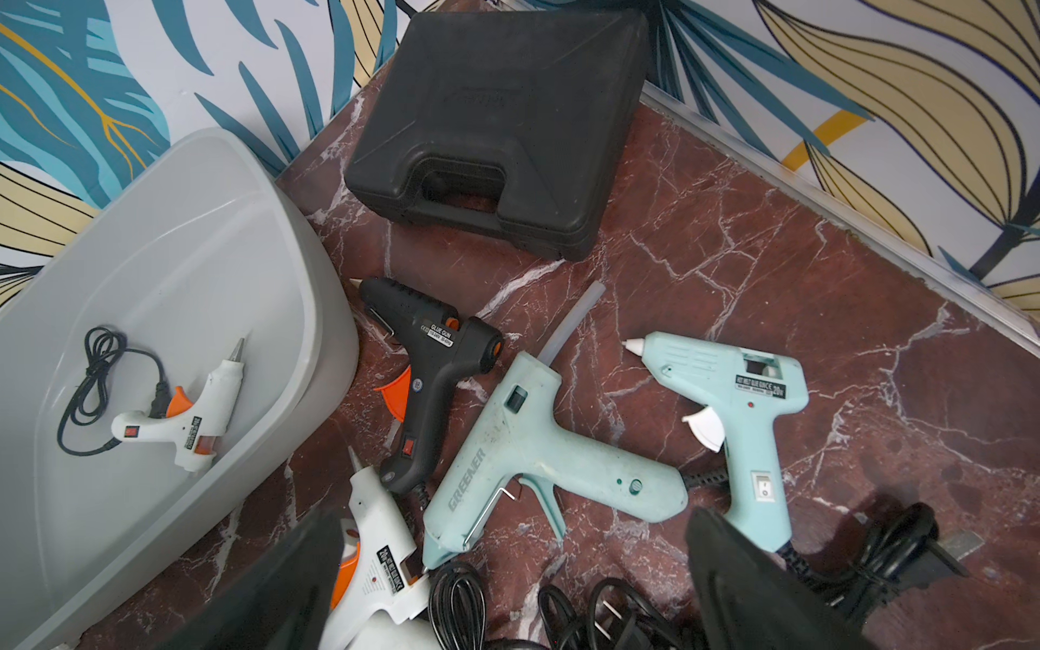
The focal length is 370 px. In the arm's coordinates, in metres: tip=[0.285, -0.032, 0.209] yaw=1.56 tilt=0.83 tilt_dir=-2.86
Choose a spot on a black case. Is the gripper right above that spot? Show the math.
Black case: at (504, 111)
Where the gripper would land: (587, 480)
Error right in the image ≈ -0.046 m
Error up in the image ≈ 0.262 m
Image right, in the arm's axes = (cos(yaw), sin(yaw)) = (cos(1.56), sin(1.56)) = (0.011, 1.000)
Image up, in the arm's axes = (-sin(yaw), cos(yaw)) = (-1.000, 0.011)
Move = error right × image right + error up × image up = -0.046 × (0.011, 1.000) + 0.262 × (-1.000, 0.011) = (-0.263, -0.043) m
Goal = tip + move = (0.285, -0.032) + (-0.263, -0.043) = (0.022, -0.075) m
Length of the move = √((-0.263)² + (-0.043)²) = 0.266 m
Lined up (within 0.02 m)? 0.266 ≥ 0.02, so no
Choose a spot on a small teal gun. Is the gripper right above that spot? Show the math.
Small teal gun: at (749, 384)
Where the gripper would land: (587, 480)
Error right in the image ≈ 0.107 m
Error up in the image ≈ 0.057 m
Image right, in the arm's axes = (cos(yaw), sin(yaw)) = (cos(1.56), sin(1.56)) = (0.011, 1.000)
Image up, in the arm's axes = (-sin(yaw), cos(yaw)) = (-1.000, 0.011)
Move = error right × image right + error up × image up = 0.107 × (0.011, 1.000) + 0.057 × (-1.000, 0.011) = (-0.056, 0.108) m
Goal = tip + move = (0.285, -0.032) + (-0.056, 0.108) = (0.229, 0.076) m
Length of the move = √((-0.056)² + 0.108²) = 0.122 m
Lined up (within 0.02 m)? 0.122 ≥ 0.02, so no
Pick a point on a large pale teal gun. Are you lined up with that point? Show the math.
Large pale teal gun: at (518, 441)
Where the gripper would land: (587, 480)
Error right in the image ≈ -0.046 m
Error up in the image ≈ 0.024 m
Image right, in the arm's axes = (cos(yaw), sin(yaw)) = (cos(1.56), sin(1.56)) = (0.011, 1.000)
Image up, in the arm's axes = (-sin(yaw), cos(yaw)) = (-1.000, 0.011)
Move = error right × image right + error up × image up = -0.046 × (0.011, 1.000) + 0.024 × (-1.000, 0.011) = (-0.025, -0.046) m
Goal = tip + move = (0.285, -0.032) + (-0.025, -0.046) = (0.260, -0.078) m
Length of the move = √((-0.025)² + (-0.046)²) = 0.052 m
Lined up (within 0.02 m)? 0.052 ≥ 0.02, so no
